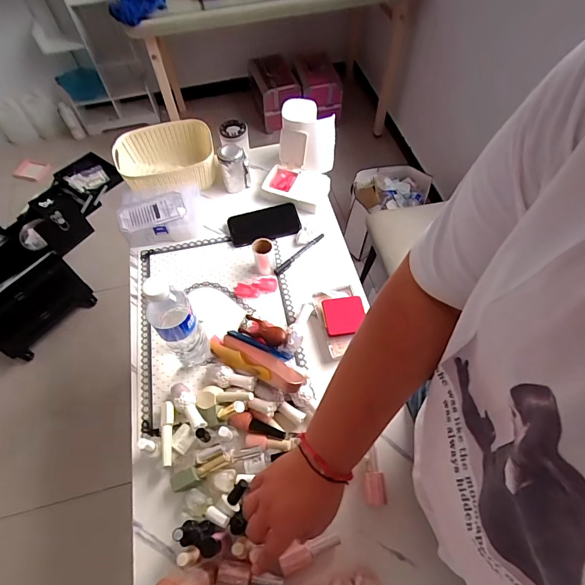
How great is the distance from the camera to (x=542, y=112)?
0.794 ft

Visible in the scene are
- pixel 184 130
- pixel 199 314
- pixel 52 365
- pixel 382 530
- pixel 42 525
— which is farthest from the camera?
pixel 52 365

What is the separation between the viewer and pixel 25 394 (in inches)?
60.57

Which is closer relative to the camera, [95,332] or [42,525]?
[42,525]

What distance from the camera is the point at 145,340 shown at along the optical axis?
2.283ft

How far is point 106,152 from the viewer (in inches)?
87.26

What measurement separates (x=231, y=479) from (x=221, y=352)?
19.9 centimetres

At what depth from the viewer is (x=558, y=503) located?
0.676ft

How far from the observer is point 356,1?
148.1 centimetres

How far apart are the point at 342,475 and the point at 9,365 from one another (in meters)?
1.591

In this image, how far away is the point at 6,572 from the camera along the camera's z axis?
1131mm

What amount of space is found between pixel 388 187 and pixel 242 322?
111.1 centimetres

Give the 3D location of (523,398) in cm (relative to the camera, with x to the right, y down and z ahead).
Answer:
(13.8, 6.3, 22.7)

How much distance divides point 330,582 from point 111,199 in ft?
4.391

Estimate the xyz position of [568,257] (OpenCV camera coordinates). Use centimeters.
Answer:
(16.0, -2.0, 22.2)

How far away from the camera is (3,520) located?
3.832 ft

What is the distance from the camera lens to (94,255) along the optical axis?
4.738ft

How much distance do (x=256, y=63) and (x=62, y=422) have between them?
76.24 inches

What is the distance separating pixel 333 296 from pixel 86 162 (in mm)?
1217

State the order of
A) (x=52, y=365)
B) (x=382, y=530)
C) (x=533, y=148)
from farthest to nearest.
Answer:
(x=52, y=365)
(x=382, y=530)
(x=533, y=148)

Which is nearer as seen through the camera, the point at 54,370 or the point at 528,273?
the point at 528,273

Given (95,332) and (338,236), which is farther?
(95,332)

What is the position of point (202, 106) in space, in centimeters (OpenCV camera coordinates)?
(-55.6, -114.8, 235.2)
